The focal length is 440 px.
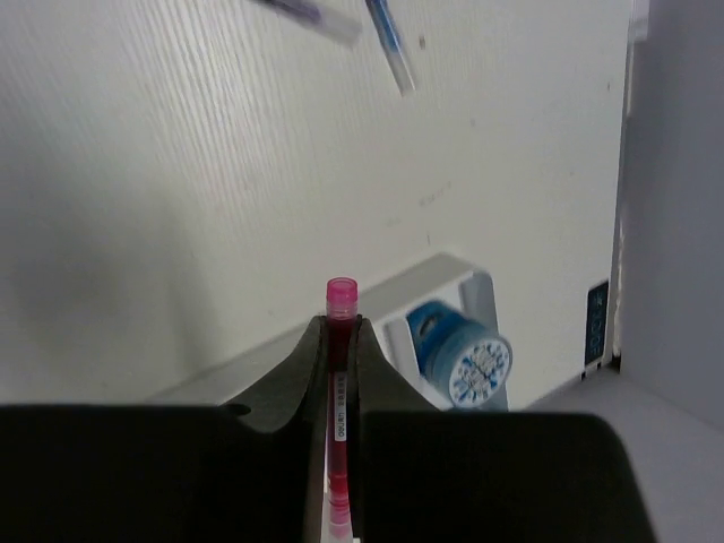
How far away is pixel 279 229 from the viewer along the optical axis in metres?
0.303

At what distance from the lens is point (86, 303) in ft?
0.861

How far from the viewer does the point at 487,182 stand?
1.222ft

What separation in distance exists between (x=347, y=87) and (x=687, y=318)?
17.44 inches

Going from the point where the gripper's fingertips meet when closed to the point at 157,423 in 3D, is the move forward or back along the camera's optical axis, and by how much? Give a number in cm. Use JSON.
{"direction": "back", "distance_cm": 11.6}

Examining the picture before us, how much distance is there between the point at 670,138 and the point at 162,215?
0.460m

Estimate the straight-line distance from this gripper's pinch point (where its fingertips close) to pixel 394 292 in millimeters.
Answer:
194

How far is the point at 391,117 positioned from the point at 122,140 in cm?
17.3

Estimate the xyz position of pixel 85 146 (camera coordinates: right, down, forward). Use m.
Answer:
(-0.150, -0.071, 0.237)

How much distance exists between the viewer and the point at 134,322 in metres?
0.278

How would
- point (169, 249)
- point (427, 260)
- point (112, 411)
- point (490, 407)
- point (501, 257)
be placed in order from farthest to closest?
1. point (490, 407)
2. point (501, 257)
3. point (427, 260)
4. point (169, 249)
5. point (112, 411)

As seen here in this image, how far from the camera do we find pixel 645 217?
0.480 meters

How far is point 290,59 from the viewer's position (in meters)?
0.270

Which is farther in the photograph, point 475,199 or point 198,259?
point 475,199

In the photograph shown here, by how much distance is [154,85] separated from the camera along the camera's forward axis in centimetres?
24.3

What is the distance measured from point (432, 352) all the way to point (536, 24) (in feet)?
0.882

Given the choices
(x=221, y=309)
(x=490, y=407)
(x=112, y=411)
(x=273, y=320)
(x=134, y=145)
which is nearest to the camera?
(x=112, y=411)

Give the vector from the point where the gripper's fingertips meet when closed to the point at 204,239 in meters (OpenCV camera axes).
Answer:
(-0.094, -0.041, 0.132)

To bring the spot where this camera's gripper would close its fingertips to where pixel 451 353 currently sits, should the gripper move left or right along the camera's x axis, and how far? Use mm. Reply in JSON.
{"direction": "right", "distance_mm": 72}

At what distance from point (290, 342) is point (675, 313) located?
435 millimetres

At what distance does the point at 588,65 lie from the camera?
38.2 centimetres

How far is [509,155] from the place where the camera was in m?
0.374

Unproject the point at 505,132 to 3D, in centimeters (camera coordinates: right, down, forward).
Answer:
(11.8, -12.0, 36.4)

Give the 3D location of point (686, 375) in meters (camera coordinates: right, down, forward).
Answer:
(0.373, 0.111, 0.504)

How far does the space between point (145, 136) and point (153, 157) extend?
1.2 cm

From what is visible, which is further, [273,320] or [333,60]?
[273,320]

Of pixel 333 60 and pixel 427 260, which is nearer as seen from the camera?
pixel 333 60
